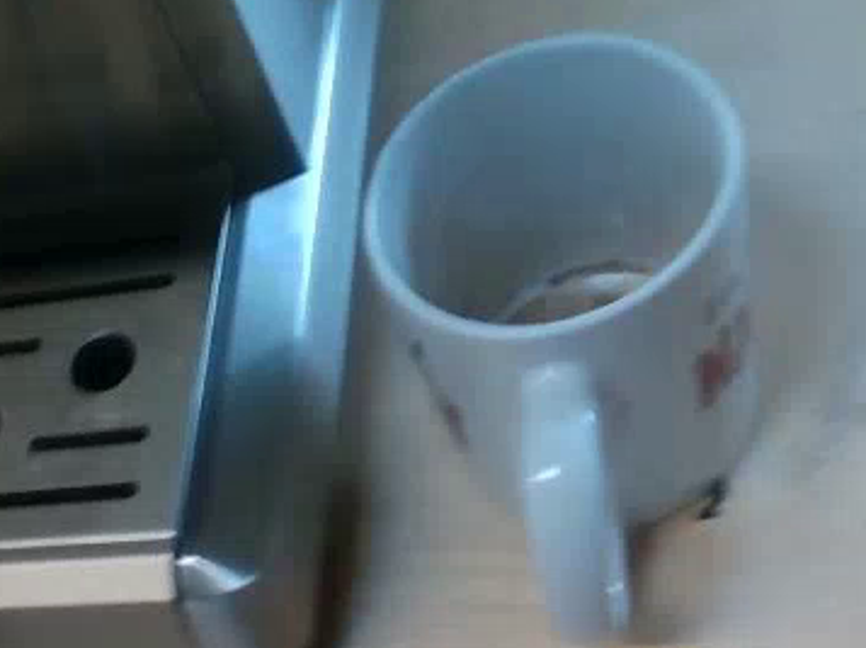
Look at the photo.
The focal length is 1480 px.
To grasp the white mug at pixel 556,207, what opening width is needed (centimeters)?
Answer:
7.7 cm
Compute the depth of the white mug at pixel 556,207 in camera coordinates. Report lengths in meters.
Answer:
0.375 m
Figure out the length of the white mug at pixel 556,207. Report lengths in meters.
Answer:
0.119 m
